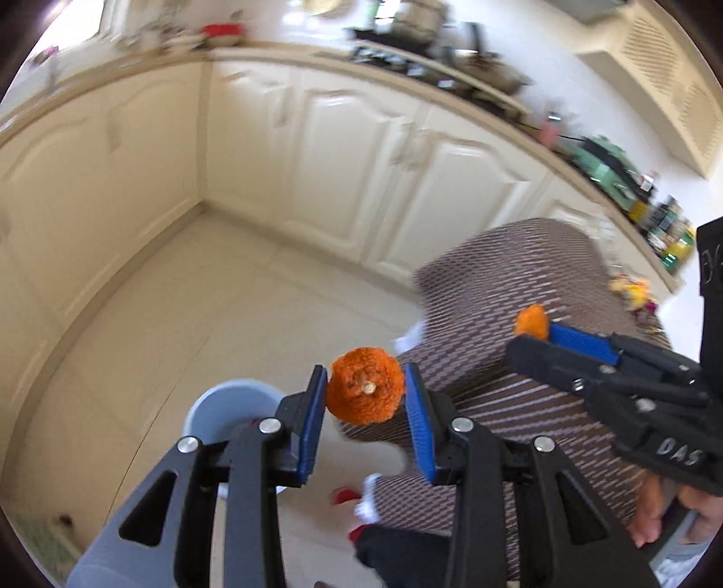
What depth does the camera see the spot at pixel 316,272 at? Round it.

112 cm

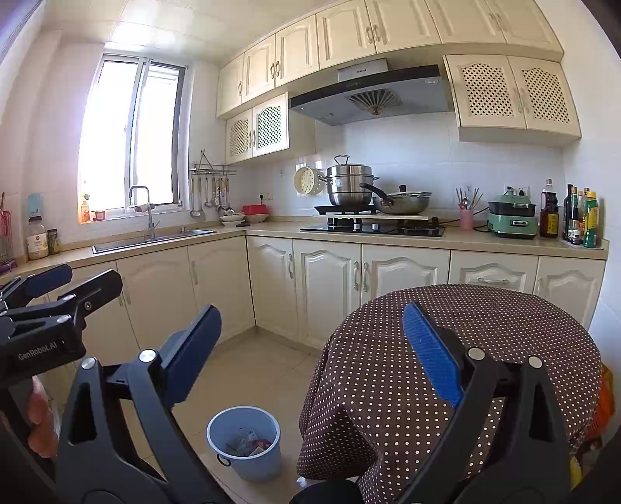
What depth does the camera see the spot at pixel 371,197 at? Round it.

137 cm

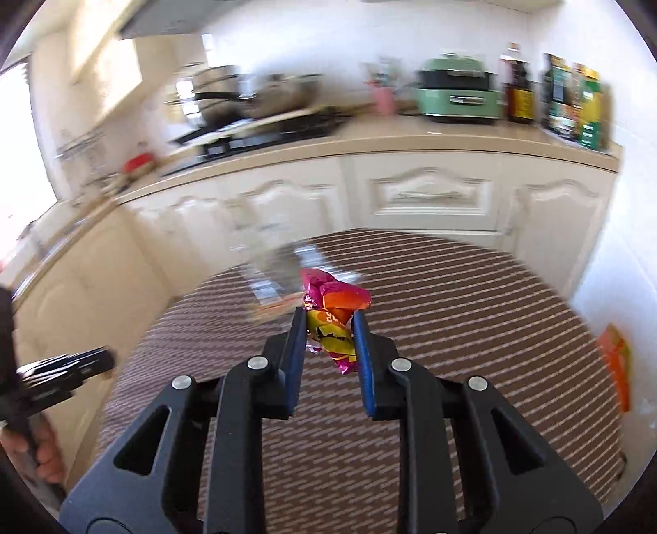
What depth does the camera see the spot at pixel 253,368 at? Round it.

7 cm

